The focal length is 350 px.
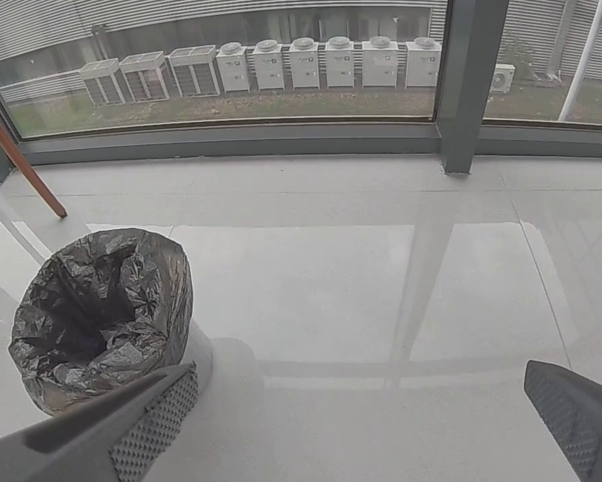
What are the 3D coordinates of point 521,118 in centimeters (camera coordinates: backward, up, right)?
(-77.7, 31.8, 57.9)

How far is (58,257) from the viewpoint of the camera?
464mm

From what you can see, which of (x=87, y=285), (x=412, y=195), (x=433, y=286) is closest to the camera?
(x=87, y=285)

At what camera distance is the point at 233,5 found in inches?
26.69

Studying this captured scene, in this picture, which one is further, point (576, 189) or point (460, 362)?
point (576, 189)

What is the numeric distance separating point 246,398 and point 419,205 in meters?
0.51

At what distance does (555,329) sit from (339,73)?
714 mm

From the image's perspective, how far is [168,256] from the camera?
450 mm

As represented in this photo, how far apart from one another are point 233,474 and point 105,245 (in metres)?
0.37

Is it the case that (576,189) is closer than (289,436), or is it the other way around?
(289,436)

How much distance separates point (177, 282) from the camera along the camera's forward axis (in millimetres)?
442

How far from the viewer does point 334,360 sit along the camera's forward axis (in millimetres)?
556

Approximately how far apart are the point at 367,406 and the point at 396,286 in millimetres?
216

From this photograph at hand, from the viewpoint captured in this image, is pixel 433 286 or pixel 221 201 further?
pixel 221 201

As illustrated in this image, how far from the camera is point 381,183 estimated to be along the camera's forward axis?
783 millimetres

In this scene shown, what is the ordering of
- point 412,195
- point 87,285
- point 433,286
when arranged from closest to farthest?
point 87,285 < point 433,286 < point 412,195

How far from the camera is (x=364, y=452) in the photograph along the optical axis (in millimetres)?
466

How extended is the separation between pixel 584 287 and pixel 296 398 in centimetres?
56.4

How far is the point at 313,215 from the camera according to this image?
0.75 meters

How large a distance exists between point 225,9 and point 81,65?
18.05 inches

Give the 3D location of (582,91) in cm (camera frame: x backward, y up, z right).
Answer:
(-67.6, 37.8, 72.4)

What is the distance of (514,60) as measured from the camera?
0.66 metres

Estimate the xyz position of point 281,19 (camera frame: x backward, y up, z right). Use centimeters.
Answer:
(-69.2, 48.3, -5.8)
